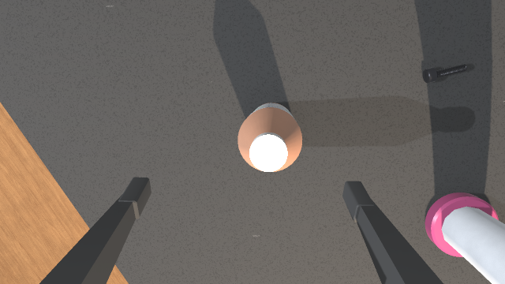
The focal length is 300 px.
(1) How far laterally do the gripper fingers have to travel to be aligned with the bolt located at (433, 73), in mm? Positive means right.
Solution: 236
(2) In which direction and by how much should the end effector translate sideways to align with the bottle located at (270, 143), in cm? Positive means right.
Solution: 1.7
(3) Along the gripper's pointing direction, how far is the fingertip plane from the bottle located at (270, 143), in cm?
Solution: 8.4
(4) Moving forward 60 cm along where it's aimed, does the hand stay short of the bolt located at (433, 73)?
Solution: no
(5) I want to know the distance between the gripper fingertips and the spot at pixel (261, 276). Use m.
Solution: 0.373
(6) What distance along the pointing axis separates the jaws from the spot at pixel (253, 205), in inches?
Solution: 9.3
